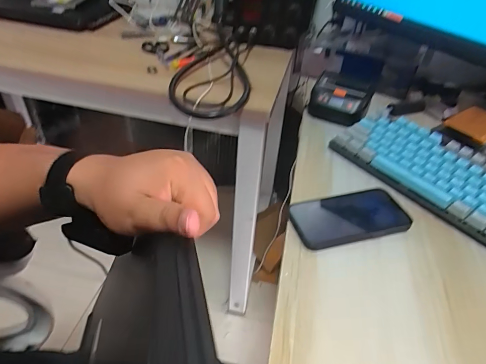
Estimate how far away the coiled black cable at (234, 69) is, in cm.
74.3
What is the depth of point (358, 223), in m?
0.44
